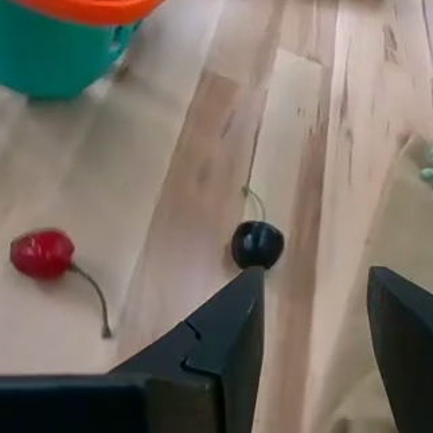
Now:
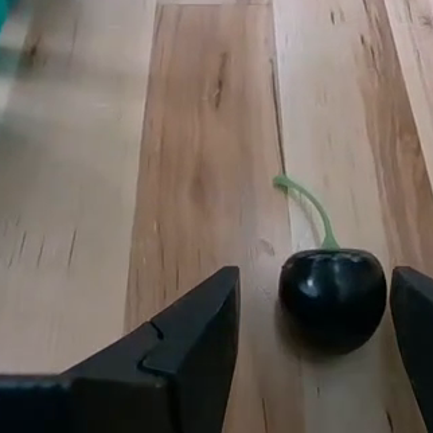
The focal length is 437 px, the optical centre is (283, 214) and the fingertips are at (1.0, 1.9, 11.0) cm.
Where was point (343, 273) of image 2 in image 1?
[267, 236]
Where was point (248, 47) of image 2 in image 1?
[247, 112]
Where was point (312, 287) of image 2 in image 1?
[250, 238]
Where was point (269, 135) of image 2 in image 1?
[246, 162]
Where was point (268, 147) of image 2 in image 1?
[244, 168]
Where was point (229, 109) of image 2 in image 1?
[228, 141]
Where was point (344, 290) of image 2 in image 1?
[266, 240]
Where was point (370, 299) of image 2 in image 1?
[276, 249]
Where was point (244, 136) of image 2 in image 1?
[232, 158]
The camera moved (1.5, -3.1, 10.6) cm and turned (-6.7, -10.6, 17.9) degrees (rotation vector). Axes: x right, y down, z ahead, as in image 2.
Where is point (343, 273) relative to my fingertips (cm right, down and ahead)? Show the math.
Same point in image 1: (267, 236)
Lens distortion: small
Without the rotation = (267, 236) rotated by (6.7, 10.6, -17.9) degrees = (347, 177)
Shift in y = 177 - 273 = -96 px
Pixels from centre = 177 - 214 = -37 px
Depth = (focal length * move down - pixels from centre * move ahead) / shift = (437 * (-3.1) - (-37) * 10.6) / (-96) = (-1354.7 - (-392.2)) / (-96) = -962.5 / (-96) = 10.0 cm
Right of the camera = (x - centre x) * depth / focal length = (343 - 283) * 10.0 / 437 = 1.4 cm
Down from the camera = (y - centre y) * depth / focal length = (273 - 214) * 10.0 / 437 = 1.4 cm
From the fingertips = (right, down, depth) - fingertips = (1.4, 1.4, 10.0) - (1.0, 1.9, 11.0) = (0.4, -0.5, -1.0) cm
Would the fingertips close on that exact spot? yes
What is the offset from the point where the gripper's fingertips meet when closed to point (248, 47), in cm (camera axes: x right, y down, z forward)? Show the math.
Same point in image 1: (247, 112)
Lens distortion: small
Without the rotation = (247, 112) rotated by (6.7, 10.6, -17.9) degrees = (288, 62)
Shift in x = 288 - 248 = 40 px
Pixels from centre = 288 - 283 = 5 px
Depth = (focal length * move right - pixels from centre * move ahead) / shift = (437 * 1.5 - 5 * 10.6) / 40 = (655.5 - 53) / 40 = 602.5 / 40 = 15.1 cm
Right of the camera = (x - centre x) * depth / focal length = (248 - 283) * 15.1 / 437 = -1.2 cm
Down from the camera = (y - centre y) * depth / focal length = (47 - 214) * 15.1 / 437 = -5.8 cm
From the fingertips = (right, down, depth) - fingertips = (-1.2, -5.8, 15.1) - (1.0, 1.9, 11.0) = (-2.2, -7.7, 4.1) cm
Would the fingertips close on that exact spot? no
